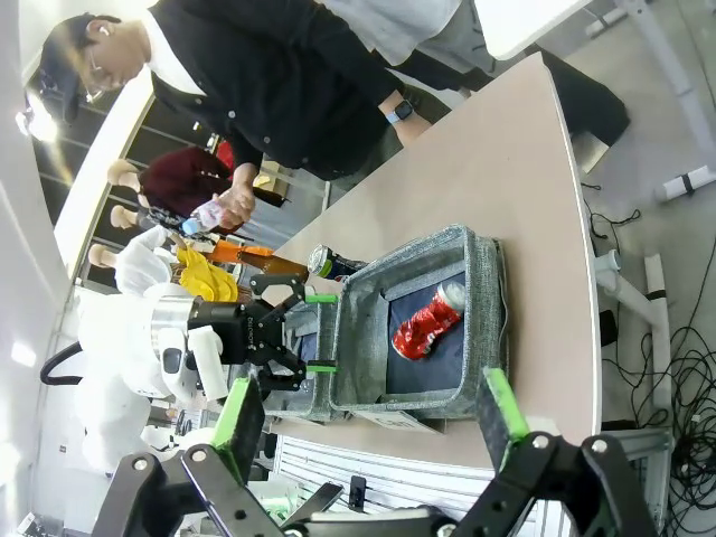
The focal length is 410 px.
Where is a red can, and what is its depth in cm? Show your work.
Location: (416, 335)
Endpoints: (421, 309), (443, 331)
Size in the image = √((443 − 421)² + (331 − 309)²) = 31 px
True size ≈ 4.3 cm
Depth = focal length × true size / size in the image = 410 × 4.3 / 31 = 56.9 cm
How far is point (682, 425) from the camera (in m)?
0.743
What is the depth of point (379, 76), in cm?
77.0
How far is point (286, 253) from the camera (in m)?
1.267
